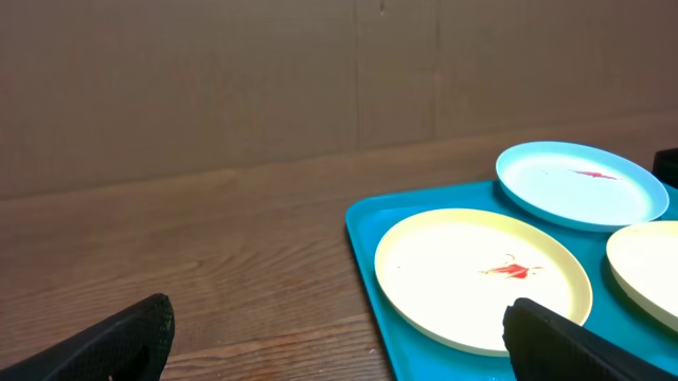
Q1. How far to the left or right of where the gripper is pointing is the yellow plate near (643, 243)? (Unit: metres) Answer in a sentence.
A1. Relative to the jaws, the side-to-side position of the yellow plate near (643, 243) is 0.303 metres to the right.

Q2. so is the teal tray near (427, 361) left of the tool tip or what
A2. No.

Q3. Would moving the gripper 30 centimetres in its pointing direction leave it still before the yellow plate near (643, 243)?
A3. No.

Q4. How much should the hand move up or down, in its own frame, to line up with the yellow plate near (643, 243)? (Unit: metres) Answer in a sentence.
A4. The up/down offset of the yellow plate near (643, 243) from the tool axis, in the gripper's own frame, is 0.125 metres down.

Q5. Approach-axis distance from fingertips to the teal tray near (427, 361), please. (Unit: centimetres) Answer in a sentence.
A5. In the pointing direction, the distance still to close between the jaws and the teal tray near (427, 361) is 10.7 centimetres.

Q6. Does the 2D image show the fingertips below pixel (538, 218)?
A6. Yes.

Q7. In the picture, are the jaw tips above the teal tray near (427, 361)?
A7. Yes.

